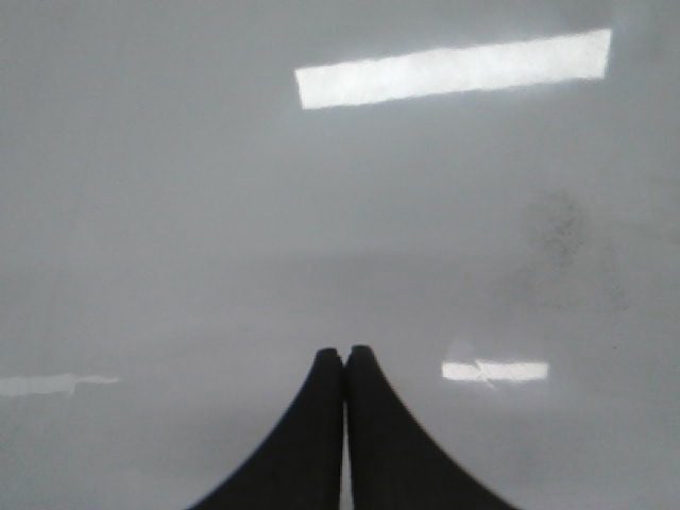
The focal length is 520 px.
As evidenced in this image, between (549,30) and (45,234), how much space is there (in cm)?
24.6

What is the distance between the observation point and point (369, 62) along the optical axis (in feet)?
0.78

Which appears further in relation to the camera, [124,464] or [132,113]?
[132,113]

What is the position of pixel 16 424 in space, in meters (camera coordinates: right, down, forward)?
(-0.145, 0.080, 0.231)

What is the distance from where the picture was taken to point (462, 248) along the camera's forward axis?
21.9cm

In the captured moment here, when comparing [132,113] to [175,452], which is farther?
[132,113]

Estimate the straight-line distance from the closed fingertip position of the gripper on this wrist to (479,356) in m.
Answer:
0.11

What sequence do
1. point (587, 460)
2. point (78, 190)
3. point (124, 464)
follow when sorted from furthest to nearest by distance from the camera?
point (78, 190) > point (124, 464) > point (587, 460)

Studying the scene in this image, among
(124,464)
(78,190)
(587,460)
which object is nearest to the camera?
(587,460)

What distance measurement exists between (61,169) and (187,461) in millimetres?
146

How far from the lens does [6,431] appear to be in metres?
0.23

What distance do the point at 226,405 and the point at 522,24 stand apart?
8.22 inches

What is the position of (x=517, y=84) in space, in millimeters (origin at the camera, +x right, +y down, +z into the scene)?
(75, -69, 227)

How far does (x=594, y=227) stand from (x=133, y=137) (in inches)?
8.20

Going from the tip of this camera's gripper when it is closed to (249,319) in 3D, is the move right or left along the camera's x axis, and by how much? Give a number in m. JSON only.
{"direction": "left", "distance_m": 0.042}

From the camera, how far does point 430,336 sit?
0.706 feet

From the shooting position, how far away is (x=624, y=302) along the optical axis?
0.683ft

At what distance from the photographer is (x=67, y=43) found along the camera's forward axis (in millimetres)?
258

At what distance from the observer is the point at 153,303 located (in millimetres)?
232

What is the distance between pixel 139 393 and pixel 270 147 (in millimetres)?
122

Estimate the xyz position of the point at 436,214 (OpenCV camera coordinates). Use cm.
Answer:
(3.9, -1.3, 22.3)

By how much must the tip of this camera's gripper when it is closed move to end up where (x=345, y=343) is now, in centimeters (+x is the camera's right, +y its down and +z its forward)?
(0.0, 1.0, 10.2)

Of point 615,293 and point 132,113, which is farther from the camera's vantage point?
point 132,113

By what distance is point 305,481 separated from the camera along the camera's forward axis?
0.218 ft

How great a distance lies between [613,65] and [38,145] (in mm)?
264

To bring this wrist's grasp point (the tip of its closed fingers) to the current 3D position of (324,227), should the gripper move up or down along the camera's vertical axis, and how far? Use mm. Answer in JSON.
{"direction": "up", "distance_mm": 39}

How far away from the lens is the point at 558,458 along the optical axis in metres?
0.20
